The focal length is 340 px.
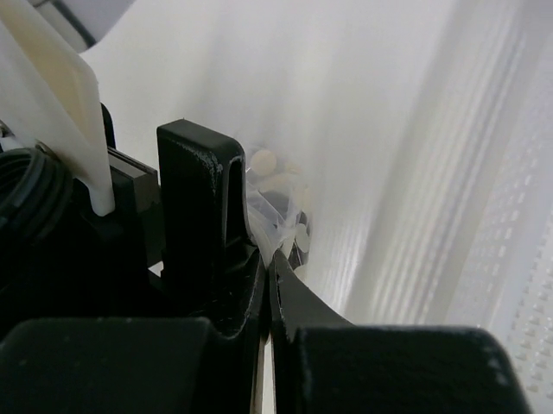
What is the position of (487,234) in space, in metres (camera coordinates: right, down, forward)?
(0.161, 0.019, 0.255)

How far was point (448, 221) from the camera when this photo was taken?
0.26m

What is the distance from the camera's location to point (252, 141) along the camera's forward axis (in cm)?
25.7

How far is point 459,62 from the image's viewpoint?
10.25 inches

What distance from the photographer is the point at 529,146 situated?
25.8 centimetres

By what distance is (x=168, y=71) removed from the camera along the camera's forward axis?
0.846 feet

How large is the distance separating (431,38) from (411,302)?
205mm

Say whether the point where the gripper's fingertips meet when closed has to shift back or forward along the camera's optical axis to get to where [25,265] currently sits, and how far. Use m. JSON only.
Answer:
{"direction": "back", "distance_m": 0.066}

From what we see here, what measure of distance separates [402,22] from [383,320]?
230 millimetres

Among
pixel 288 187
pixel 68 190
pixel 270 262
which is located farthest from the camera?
pixel 288 187

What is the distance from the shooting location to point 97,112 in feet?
0.28

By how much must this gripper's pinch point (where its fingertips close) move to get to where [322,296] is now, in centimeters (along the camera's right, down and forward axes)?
(3.8, 4.5, 10.5)

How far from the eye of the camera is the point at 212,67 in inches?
10.17

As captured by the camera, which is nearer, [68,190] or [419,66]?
[68,190]

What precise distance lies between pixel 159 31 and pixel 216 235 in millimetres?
222

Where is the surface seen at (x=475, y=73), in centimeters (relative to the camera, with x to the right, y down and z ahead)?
(15.5, -10.6, 26.0)

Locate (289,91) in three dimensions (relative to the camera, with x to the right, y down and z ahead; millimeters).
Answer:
(10, -90, 258)

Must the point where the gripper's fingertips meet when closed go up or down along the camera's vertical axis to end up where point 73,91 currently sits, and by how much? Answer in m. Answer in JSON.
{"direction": "up", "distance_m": 0.049}

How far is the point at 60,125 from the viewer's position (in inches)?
3.22

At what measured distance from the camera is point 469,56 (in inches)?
10.26

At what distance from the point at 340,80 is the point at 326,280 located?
0.503 feet

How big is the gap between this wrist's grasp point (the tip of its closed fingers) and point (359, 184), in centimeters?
13.3

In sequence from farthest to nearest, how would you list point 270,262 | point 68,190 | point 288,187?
point 288,187 → point 270,262 → point 68,190

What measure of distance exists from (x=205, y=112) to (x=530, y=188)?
25.6 centimetres

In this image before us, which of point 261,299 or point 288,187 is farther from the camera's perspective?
point 288,187

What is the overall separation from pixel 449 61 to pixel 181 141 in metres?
0.25

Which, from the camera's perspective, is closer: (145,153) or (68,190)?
(68,190)
